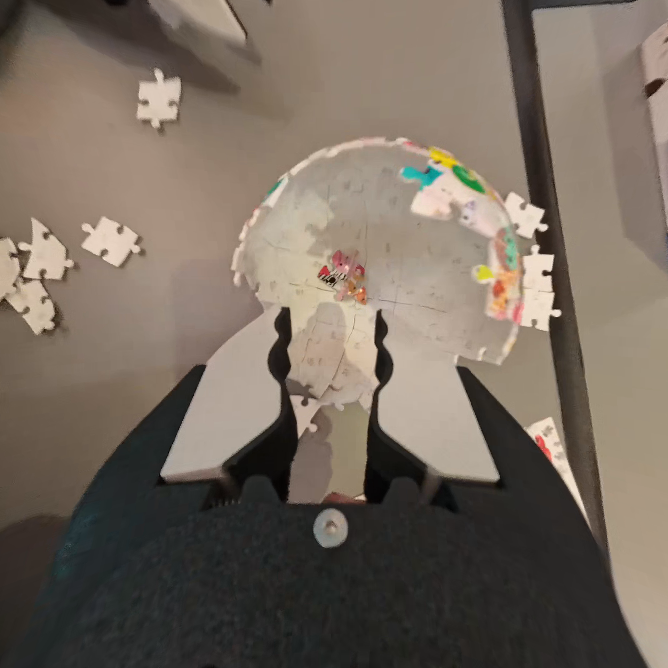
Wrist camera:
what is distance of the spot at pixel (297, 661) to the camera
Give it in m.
0.036 m, roughly.
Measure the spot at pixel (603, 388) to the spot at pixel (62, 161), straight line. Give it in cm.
Best guess: 43.5 cm.
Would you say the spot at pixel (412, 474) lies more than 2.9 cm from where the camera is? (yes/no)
Yes.
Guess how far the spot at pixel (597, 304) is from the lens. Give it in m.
Maybe 0.222 m.
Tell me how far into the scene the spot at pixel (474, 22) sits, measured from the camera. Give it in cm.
The depth is 21.8 cm.
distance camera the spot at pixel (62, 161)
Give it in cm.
Looks like 19.6 cm.
